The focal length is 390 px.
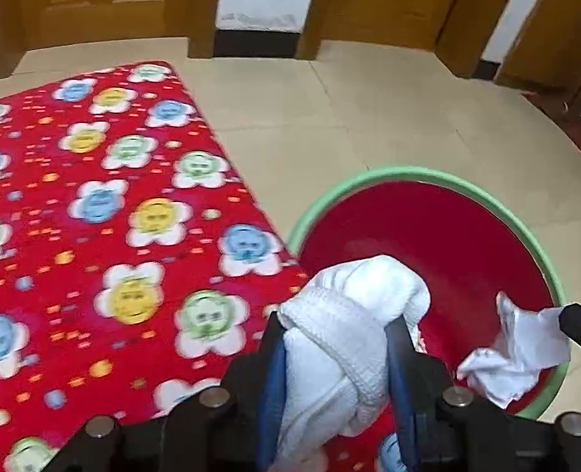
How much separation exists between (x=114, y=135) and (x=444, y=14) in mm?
2047

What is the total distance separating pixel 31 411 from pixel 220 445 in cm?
14.7

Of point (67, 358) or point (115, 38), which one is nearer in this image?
point (67, 358)

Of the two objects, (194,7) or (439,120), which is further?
(439,120)

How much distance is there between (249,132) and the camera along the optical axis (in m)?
1.183

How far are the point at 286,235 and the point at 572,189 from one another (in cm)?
132.1

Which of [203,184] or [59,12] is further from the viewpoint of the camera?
[59,12]

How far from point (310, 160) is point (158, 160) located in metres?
0.918

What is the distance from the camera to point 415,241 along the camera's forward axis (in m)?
0.386

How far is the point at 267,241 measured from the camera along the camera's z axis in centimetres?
23.3

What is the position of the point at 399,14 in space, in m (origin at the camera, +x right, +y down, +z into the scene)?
(0.517, -1.114, 1.670)

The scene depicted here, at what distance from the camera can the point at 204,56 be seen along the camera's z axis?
4.614ft

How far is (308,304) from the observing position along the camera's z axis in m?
0.111

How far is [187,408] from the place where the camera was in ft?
0.237

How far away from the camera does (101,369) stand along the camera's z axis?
0.168m

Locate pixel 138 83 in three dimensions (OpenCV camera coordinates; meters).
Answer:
(-0.141, -0.135, 0.316)

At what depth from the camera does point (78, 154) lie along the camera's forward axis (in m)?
0.253

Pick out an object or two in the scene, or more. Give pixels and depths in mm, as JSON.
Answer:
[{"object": "tablecloth", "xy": [93, 210], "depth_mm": 225}, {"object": "sock", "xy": [346, 337], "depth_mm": 101}]
